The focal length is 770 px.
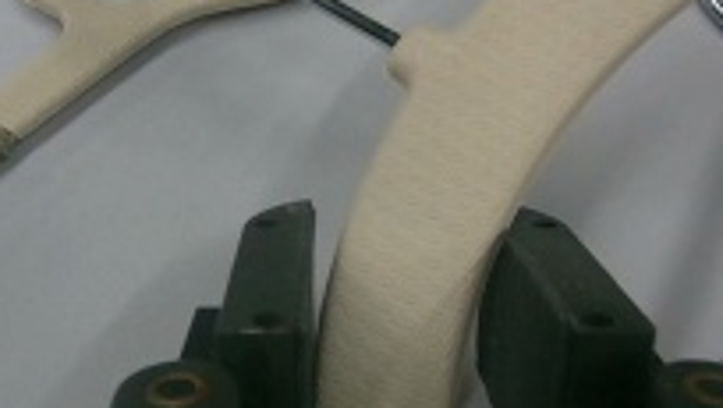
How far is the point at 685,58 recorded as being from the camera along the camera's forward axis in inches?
5.46

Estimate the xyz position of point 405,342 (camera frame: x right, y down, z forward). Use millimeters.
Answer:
(5, 15, 83)

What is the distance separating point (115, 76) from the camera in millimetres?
133

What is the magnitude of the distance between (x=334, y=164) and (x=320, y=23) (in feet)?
0.094

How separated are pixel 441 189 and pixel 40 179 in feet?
0.244

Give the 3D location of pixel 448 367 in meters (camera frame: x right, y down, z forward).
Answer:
(0.009, 0.018, 0.084)

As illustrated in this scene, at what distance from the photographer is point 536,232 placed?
8.7 cm

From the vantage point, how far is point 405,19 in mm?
140

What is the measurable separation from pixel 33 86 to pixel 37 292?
3.6 centimetres

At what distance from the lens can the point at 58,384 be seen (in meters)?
0.112

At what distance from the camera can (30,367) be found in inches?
4.46

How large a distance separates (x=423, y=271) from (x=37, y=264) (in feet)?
0.224

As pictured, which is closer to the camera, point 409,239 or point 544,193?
point 409,239

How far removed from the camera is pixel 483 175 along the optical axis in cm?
8.4

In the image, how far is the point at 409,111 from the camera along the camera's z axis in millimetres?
86

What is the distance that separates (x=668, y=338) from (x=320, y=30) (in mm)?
78

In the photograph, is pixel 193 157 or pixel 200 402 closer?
pixel 200 402

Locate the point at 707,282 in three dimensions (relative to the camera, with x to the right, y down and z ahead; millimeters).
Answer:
(54, 12, 122)

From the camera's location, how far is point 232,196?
0.411ft

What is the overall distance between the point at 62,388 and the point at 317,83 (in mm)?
65
